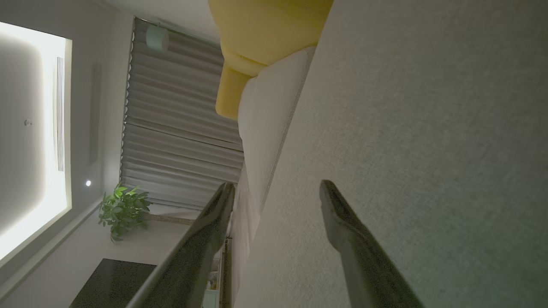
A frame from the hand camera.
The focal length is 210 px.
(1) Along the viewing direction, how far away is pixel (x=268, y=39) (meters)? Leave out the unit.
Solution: 0.748
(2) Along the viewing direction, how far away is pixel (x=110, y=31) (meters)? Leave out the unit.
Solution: 2.850
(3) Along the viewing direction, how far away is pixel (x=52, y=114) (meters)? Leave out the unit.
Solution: 2.126
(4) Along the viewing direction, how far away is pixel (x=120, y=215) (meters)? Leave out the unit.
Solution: 2.968
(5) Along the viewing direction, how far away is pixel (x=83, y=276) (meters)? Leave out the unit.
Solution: 2.330
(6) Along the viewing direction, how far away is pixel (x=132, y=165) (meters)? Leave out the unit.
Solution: 3.636
